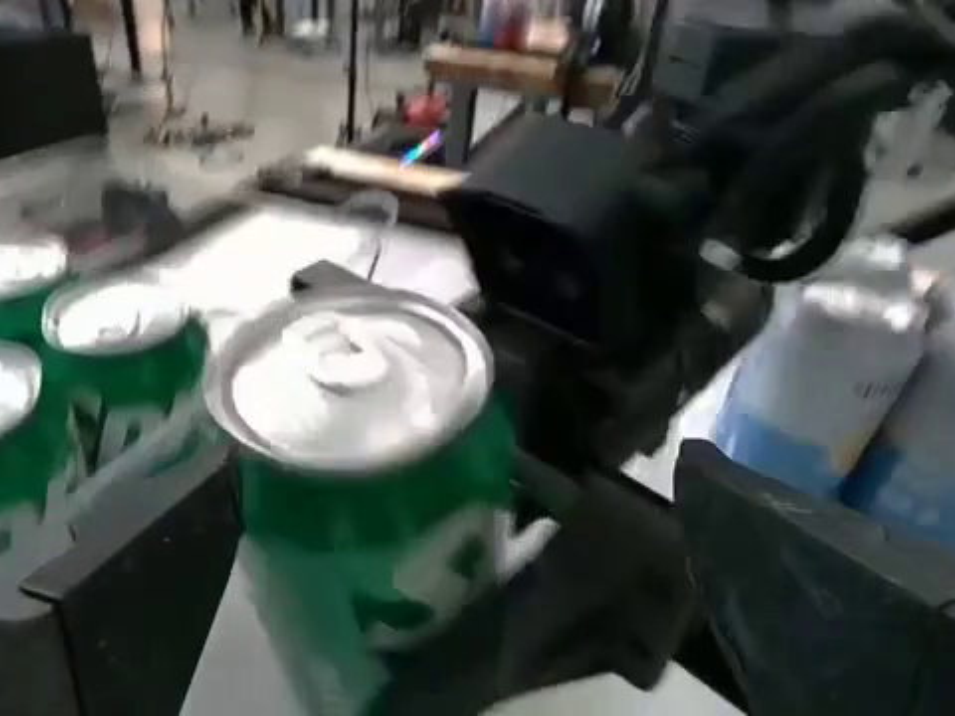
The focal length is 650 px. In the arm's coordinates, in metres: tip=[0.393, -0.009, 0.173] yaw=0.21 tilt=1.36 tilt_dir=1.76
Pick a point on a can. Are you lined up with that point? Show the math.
Can: pixel (359, 478)
Spot straight below the gripper: (437, 641)
Gap right in the image ≈ -0.017 m
Gap up in the image ≈ 0.006 m
Image right, in the arm's axes = (cos(yaw), sin(yaw)) = (cos(0.21), sin(0.21)) = (0.978, 0.208)
Image up, in the arm's axes = (-sin(yaw), cos(yaw)) = (-0.208, 0.978)
Move = gap right × image right + gap up × image up = -0.017 × (0.978, 0.208) + 0.006 × (-0.208, 0.978) = (-0.018, 0.002) m
Target = tip + move = (0.393, -0.009) + (-0.018, 0.002) = (0.375, -0.007) m
Length of the move = √((-0.018)² + 0.002²) = 0.018 m
Lined up (within 0.02 m)? 0.018 < 0.02, so yes
